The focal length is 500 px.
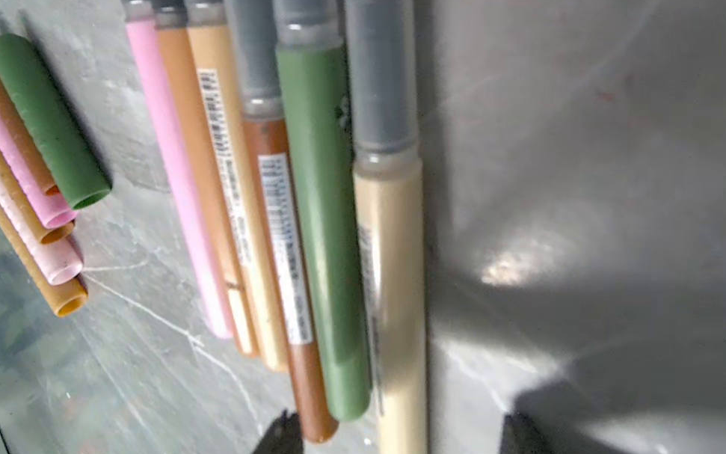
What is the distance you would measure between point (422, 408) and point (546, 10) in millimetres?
80

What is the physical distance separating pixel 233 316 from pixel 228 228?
2.6cm

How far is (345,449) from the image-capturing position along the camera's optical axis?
0.145 m

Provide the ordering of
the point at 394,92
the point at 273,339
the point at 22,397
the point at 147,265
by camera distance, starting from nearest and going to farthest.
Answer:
the point at 394,92
the point at 273,339
the point at 147,265
the point at 22,397

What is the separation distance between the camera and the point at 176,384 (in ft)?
0.681

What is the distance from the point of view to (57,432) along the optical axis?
0.389 m

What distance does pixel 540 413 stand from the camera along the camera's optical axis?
0.095 m

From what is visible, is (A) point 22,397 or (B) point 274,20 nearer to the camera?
(B) point 274,20

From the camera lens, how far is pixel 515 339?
9.2cm

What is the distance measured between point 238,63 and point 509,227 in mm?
58

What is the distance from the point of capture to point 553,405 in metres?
0.093

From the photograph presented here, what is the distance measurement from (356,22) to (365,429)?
9.7 cm

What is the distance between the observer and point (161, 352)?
0.670ft

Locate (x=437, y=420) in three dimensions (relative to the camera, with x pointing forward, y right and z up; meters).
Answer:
(0.115, 0.017, -0.039)

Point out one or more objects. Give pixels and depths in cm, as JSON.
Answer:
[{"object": "beige pen", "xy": [392, 265], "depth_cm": 9.1}]

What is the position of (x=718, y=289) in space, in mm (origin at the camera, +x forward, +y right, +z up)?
(66, 48, -8)

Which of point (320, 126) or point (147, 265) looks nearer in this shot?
point (320, 126)

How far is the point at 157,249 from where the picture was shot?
0.567ft
